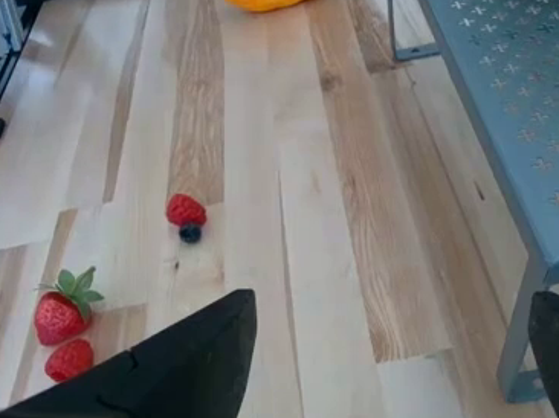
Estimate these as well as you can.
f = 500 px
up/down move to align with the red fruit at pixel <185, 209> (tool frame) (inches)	2.2 down
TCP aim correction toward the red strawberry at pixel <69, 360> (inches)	6.8 to the left and 4.6 down
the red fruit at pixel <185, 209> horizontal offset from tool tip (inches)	4.9 to the left
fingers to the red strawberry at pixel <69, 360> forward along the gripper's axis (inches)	5.7
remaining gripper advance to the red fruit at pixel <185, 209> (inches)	9.2
